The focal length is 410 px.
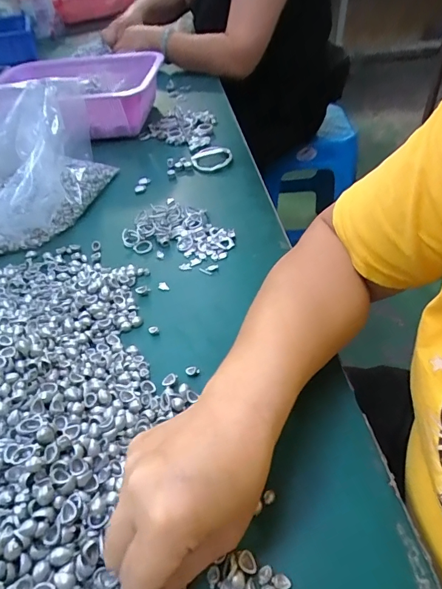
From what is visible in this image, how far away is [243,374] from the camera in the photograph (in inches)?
10.08

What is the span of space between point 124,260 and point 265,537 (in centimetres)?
31.3

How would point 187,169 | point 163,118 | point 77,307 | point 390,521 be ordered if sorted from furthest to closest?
point 163,118, point 187,169, point 77,307, point 390,521

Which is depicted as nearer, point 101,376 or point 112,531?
point 112,531

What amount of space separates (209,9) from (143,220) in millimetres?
568

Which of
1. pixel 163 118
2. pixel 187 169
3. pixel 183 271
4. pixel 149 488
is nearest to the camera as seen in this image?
pixel 149 488

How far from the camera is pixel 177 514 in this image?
0.627 ft

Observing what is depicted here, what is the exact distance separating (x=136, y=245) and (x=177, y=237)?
0.048m

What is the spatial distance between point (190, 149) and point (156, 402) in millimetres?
413

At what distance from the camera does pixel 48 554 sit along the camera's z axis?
0.237 m

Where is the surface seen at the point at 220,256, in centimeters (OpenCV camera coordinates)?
(-0.1, -4.2, 44.9)

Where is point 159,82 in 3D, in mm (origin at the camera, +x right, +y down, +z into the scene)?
(-105, -361, 697)

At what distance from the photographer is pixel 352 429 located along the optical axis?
11.89 inches

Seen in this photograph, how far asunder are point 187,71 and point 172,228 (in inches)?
17.40

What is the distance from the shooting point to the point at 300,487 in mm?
275

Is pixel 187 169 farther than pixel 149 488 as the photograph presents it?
Yes

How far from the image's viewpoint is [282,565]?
9.59 inches

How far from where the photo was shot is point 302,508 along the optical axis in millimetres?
266

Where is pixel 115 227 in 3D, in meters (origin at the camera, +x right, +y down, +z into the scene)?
(-0.130, -0.083, 0.502)

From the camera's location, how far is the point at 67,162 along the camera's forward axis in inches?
21.09

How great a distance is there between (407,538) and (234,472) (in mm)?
126

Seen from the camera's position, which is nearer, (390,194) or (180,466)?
(180,466)

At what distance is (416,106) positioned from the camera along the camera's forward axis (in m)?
1.907
